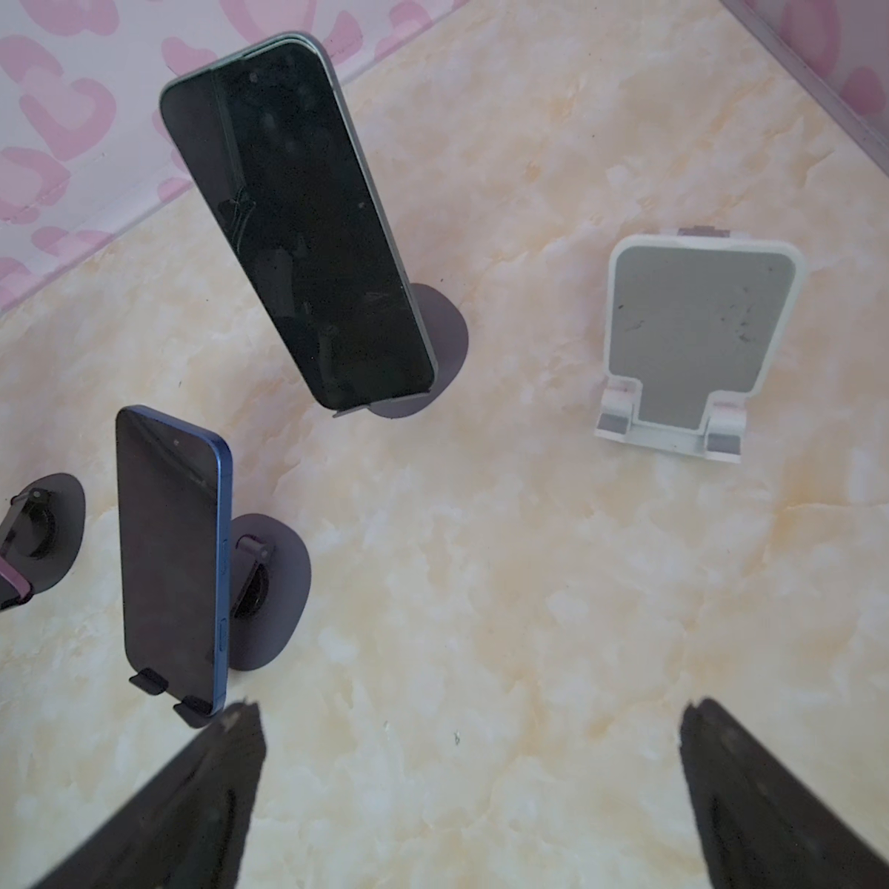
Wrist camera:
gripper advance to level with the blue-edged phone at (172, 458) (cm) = 14.6
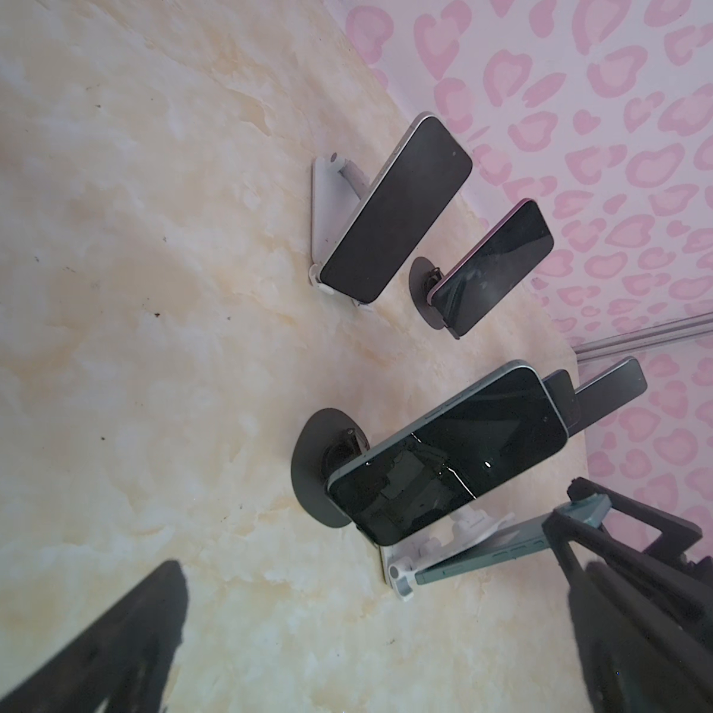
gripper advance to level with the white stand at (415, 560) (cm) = 17.3
